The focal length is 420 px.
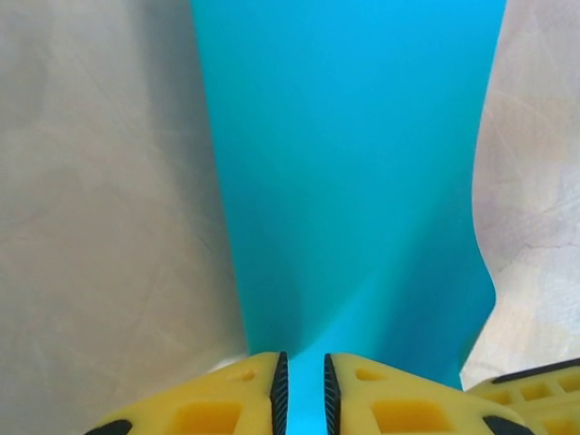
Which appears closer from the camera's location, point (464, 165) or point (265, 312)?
point (265, 312)

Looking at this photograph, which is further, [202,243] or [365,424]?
[202,243]

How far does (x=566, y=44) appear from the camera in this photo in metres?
0.161

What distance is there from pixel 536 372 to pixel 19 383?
142 millimetres

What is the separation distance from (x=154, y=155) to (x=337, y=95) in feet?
0.141

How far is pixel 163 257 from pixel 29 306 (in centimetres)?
2.3

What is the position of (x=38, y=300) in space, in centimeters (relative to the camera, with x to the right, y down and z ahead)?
(-4.2, 1.4, 7.1)

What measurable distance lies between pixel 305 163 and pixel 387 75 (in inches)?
1.21

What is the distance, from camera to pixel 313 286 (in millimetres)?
106

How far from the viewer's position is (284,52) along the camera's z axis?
0.085 metres

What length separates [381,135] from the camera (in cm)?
10.5

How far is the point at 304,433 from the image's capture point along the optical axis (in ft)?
0.385

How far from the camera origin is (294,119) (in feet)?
0.296

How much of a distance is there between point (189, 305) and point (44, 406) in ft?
0.100

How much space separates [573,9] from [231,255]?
0.537 feet

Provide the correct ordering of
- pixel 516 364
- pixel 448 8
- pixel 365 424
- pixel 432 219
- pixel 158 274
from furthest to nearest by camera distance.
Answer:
pixel 516 364
pixel 432 219
pixel 448 8
pixel 158 274
pixel 365 424

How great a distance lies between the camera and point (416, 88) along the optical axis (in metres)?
0.108

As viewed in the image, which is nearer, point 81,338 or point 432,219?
point 81,338

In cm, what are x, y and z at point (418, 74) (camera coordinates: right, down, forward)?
(3.3, -3.7, 10.7)

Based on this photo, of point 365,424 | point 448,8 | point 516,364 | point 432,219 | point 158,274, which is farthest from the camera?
point 516,364

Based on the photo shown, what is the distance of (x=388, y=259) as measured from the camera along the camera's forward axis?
0.120 meters

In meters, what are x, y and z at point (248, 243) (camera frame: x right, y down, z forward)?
(-0.009, 0.006, 0.093)

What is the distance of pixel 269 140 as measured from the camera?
8.8 cm
